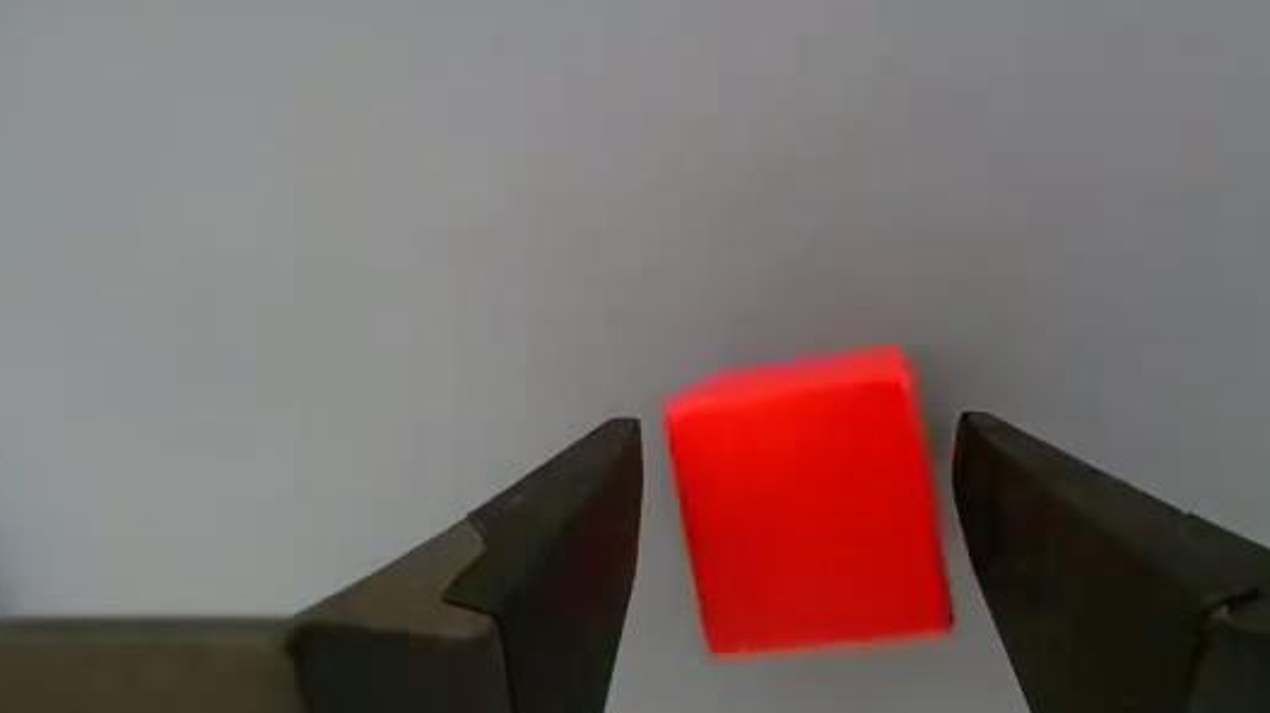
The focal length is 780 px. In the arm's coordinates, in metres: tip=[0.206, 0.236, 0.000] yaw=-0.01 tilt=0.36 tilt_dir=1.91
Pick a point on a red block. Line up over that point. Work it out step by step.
Red block: pixel (806, 499)
Spot straight below the gripper: (796, 458)
Offset right in the image ≈ 0.002 m
Offset up in the image ≈ -0.001 m
Image right, in the arm's axes = (cos(yaw), sin(yaw)) = (cos(-0.01), sin(-0.01)) = (1.000, -0.010)
Image up, in the arm's axes = (-sin(yaw), cos(yaw)) = (0.010, 1.000)
Move = offset right · image right + offset up · image up = 0.002 · (1.000, -0.010) + (-0.001) · (0.010, 1.000) = (0.002, -0.001) m
Target = tip + move = (0.206, 0.236) + (0.002, -0.001) = (0.208, 0.235) m
Length of the move = √(0.002² + (-0.001)²) = 0.002 m
Lined up before moving (within 0.02 m)? 0.002 < 0.02, so yes
